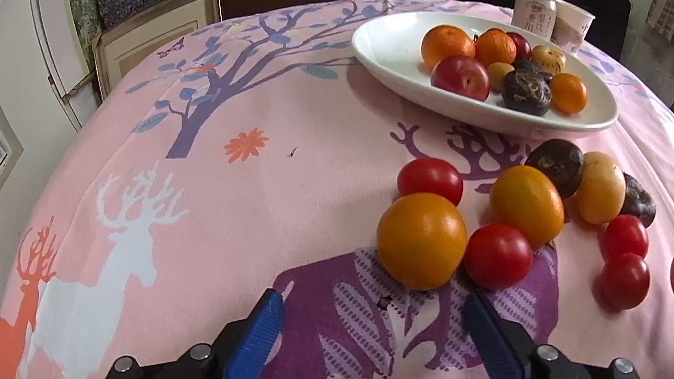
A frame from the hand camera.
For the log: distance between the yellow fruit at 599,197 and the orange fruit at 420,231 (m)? The distance separating the yellow fruit at 599,197 and the orange fruit at 420,231 is roughly 0.11 m.
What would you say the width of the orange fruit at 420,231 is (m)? The real width of the orange fruit at 420,231 is roughly 0.03 m.
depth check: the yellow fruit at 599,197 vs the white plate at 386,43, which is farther Of the pair the yellow fruit at 599,197 and the white plate at 386,43, the one farther out is the white plate.
